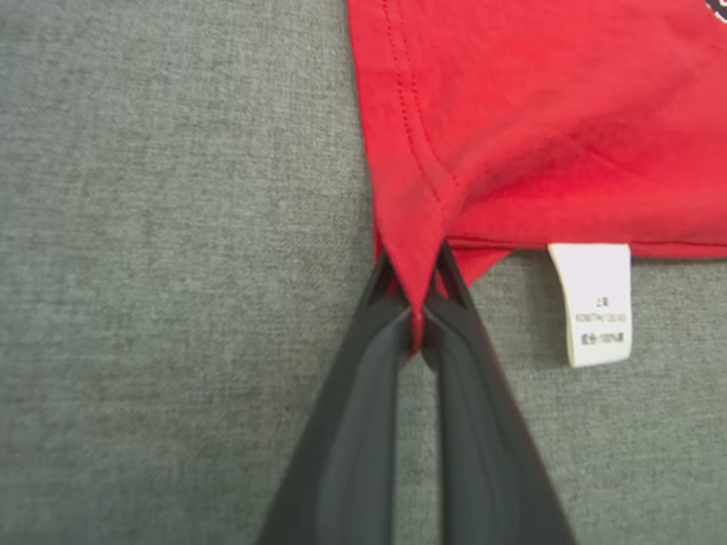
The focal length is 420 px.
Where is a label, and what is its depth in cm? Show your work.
Location: (596, 304)
Opposite edges: (588, 244), (604, 363)
Apparent span = sqrt((604 - 588)^2 + (363 - 244)^2) = 120 px
Physical span: about 3.2 cm
Distance = focal length * physical span / apparent span = 420 * 3.2 / 120 = 11.2 cm
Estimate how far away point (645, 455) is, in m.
0.10
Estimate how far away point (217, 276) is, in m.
0.09
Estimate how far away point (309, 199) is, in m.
0.10
